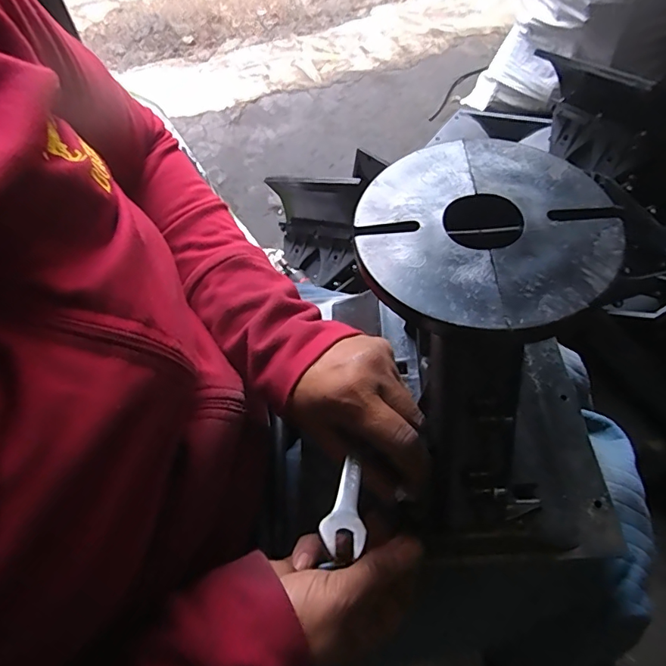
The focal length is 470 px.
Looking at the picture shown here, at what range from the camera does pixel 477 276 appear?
20.0 cm

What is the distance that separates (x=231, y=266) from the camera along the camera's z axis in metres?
0.335

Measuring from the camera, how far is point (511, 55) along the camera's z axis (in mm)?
1227

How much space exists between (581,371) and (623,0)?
98.6 centimetres

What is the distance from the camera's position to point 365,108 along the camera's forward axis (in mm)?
1341

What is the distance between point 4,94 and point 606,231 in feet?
0.840

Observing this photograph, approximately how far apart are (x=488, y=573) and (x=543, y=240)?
268 mm

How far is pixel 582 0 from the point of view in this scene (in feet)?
3.343

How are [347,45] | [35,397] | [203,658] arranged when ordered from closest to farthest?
[35,397] < [203,658] < [347,45]

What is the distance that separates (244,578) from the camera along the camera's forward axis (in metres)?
0.270

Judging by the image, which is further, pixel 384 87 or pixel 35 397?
pixel 384 87

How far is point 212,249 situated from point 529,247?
0.736 feet

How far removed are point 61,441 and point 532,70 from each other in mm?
1378

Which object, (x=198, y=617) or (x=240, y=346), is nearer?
(x=198, y=617)

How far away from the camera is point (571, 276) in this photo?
197mm

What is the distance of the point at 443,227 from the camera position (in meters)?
0.215

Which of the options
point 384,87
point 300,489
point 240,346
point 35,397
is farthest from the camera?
point 384,87

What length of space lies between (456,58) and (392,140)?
0.458 m

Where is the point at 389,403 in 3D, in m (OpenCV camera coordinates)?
(0.032, 0.040, 0.268)

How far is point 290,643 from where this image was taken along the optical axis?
247 mm

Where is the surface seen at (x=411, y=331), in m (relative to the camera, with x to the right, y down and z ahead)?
(0.059, -0.001, 0.355)

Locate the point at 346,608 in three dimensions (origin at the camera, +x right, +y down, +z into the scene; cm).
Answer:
(0.7, 15.5, 26.3)

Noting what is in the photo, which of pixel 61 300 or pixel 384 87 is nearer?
pixel 61 300
